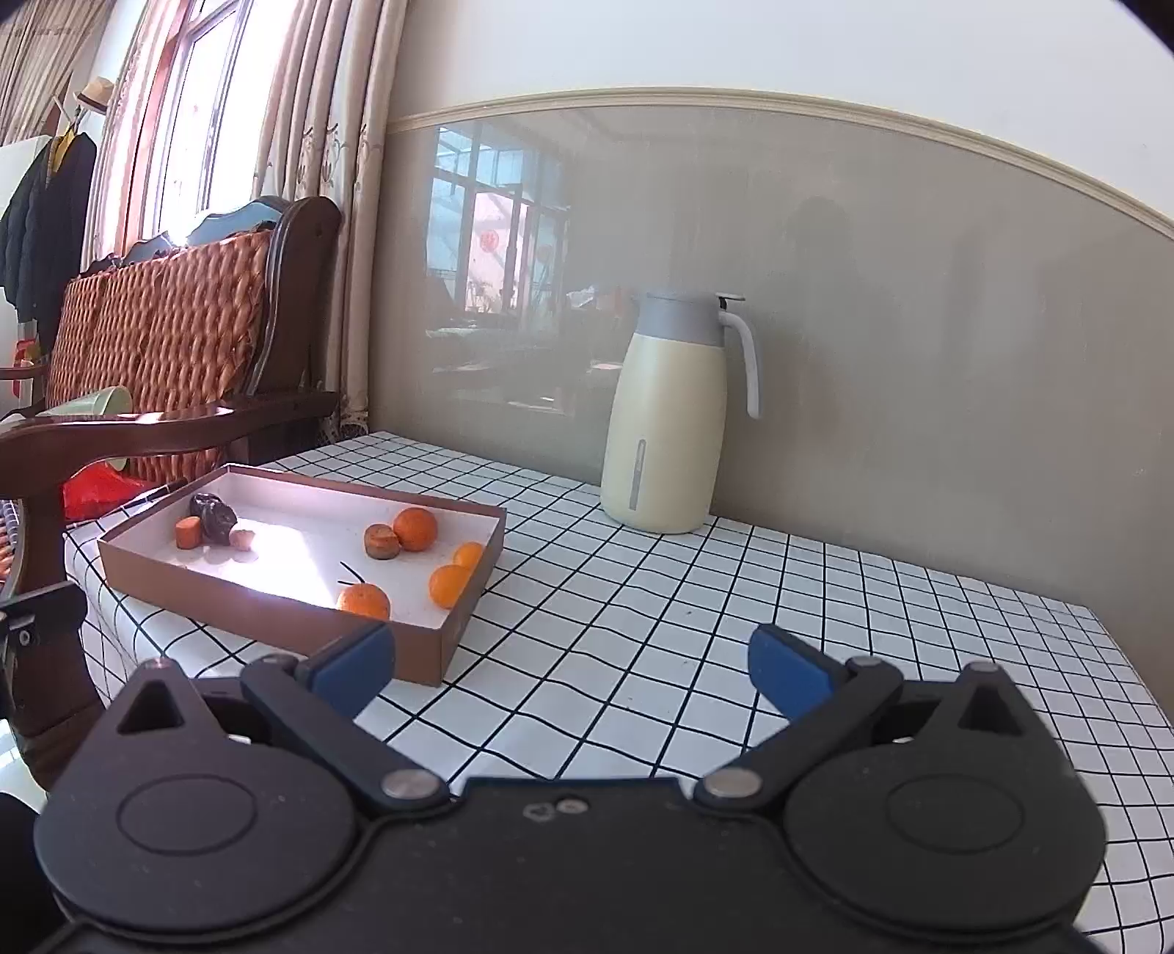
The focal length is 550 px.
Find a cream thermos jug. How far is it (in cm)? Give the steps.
Position in the image: (666, 425)
Edge pixels: (665, 532), (705, 293)
Span in the image = √((705 - 665)² + (532 - 293)²) = 242 px
Physical span ≈ 26.4 cm
Distance from the camera = focal length × physical span / span in the image = 550 × 26.4 / 242 = 60.0 cm
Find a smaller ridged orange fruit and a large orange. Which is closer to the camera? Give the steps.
Smaller ridged orange fruit: pixel (438, 588), depth ≈ 41.1 cm
Large orange: pixel (413, 525), depth ≈ 48.9 cm
Depths: 41.1 < 48.9
Closer: smaller ridged orange fruit
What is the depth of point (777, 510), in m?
0.676
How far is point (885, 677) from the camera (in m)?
0.078
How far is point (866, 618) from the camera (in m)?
0.465
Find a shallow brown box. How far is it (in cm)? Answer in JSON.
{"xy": [315, 508], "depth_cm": 52.5}
